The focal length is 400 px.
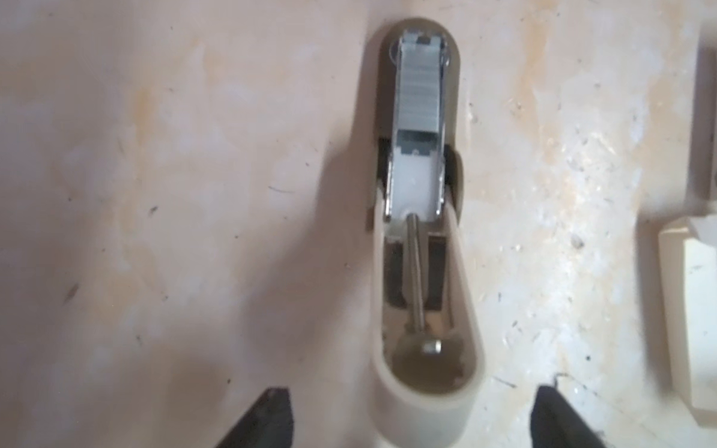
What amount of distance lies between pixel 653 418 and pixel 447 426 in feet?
0.39

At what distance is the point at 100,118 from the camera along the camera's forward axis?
139 millimetres

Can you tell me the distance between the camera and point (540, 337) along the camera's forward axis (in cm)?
14.1

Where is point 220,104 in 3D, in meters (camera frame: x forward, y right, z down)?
(0.137, -0.044, -0.037)

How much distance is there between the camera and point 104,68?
138 millimetres

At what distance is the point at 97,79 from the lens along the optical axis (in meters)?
0.14

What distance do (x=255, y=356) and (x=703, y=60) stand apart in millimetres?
188

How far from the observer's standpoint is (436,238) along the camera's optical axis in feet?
0.36

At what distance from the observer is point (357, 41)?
0.441ft

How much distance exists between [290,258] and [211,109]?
0.05m

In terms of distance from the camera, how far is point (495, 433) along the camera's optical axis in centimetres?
14.4

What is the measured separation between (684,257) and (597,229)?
0.090 feet

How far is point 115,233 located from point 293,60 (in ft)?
0.25

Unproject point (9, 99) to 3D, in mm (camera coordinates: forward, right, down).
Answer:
(139, -108, -37)

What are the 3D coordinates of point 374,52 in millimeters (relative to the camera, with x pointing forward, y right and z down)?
(135, 6, -55)

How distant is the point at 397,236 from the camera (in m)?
0.11

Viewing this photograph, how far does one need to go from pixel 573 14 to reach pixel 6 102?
18.9 cm

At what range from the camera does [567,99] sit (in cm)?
13.4
